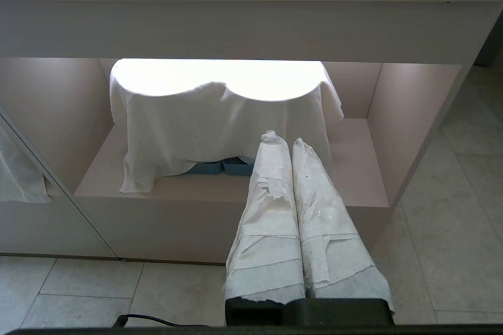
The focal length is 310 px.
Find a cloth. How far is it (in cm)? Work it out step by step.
Location: (187, 128)
Edge pixels: (126, 126), (340, 103)
Size in the image = √((340 − 126)² + (126 − 103)²) = 215 px
Actual size ≈ 51.5 cm
Depth = focal length × actual size / size in the image = 310 × 51.5 / 215 = 74.3 cm
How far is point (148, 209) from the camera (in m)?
0.828
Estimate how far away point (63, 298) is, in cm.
101.8
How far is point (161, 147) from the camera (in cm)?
74.9
